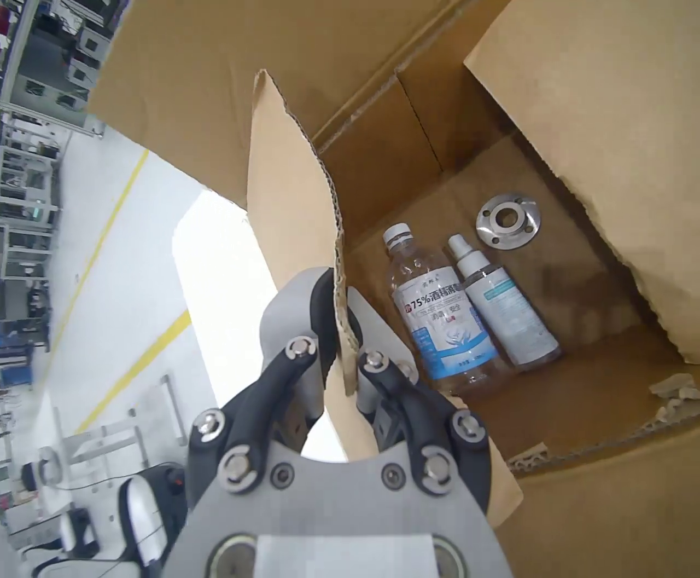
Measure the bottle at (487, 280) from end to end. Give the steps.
Physical span: about 12.8 cm
Endpoints: (456, 234), (542, 364)
Span in pixels = sqrt((542 - 456)^2 + (364 - 234)^2) = 156 px
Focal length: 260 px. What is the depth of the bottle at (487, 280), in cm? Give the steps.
Depth = focal length * physical span / span in pixels = 260 * 12.8 / 156 = 21.3 cm
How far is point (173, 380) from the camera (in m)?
1.722
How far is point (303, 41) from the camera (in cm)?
13.4
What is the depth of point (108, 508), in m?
2.407
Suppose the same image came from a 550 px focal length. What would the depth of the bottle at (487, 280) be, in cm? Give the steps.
Depth = focal length * physical span / span in pixels = 550 * 12.8 / 156 = 45.1 cm
